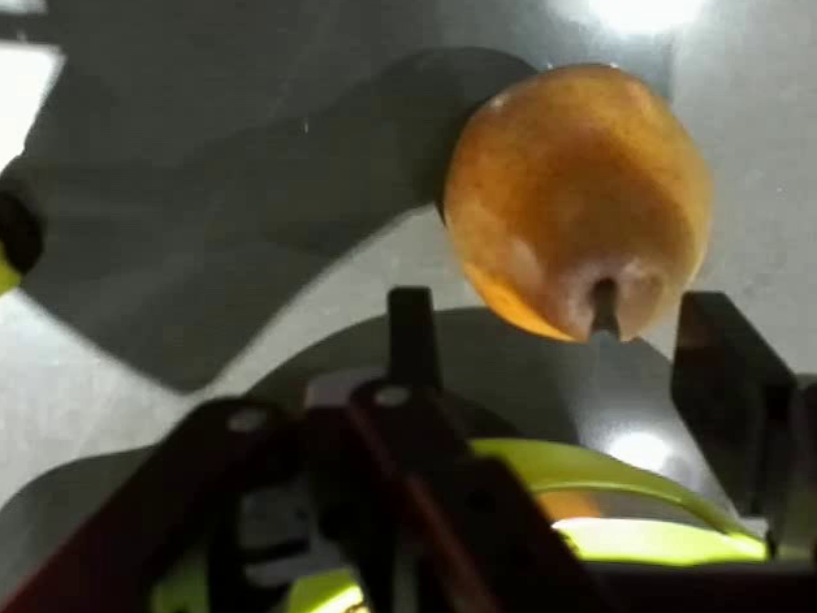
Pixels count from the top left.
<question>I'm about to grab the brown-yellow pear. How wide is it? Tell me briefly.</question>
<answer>The width of the brown-yellow pear is 59 millimeters.</answer>
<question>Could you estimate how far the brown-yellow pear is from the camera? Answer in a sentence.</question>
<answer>From the look of it, the brown-yellow pear is 195 millimeters from the camera.</answer>
